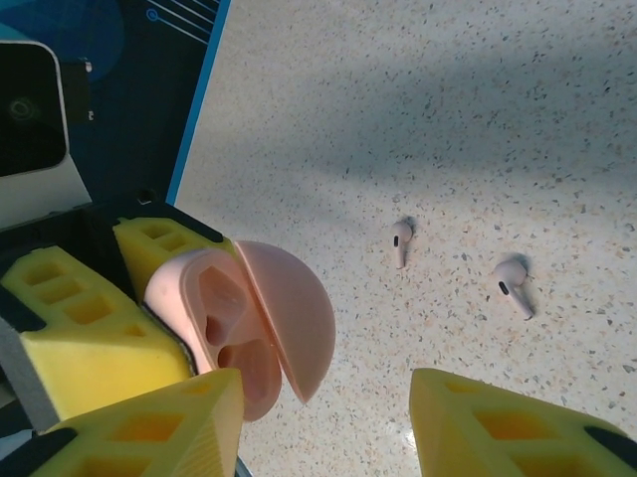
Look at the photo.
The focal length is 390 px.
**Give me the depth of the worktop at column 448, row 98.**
around 27.4 centimetres

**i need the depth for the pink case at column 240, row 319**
around 10.0 centimetres

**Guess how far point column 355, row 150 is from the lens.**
around 33.6 centimetres

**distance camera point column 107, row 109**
around 62.4 centimetres

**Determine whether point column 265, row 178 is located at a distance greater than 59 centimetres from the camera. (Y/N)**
N

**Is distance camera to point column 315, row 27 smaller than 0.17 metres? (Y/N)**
N

